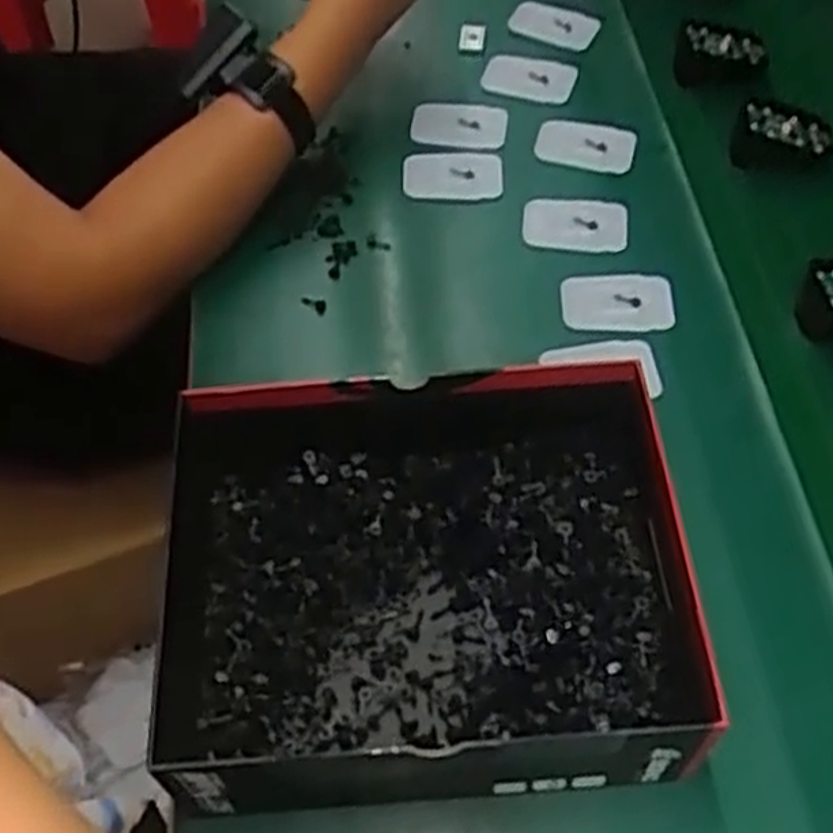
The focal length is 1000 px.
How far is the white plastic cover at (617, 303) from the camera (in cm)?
64.8
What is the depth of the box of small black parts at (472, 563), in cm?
50.0
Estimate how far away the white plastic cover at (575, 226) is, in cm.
69.3
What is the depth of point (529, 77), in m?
0.786
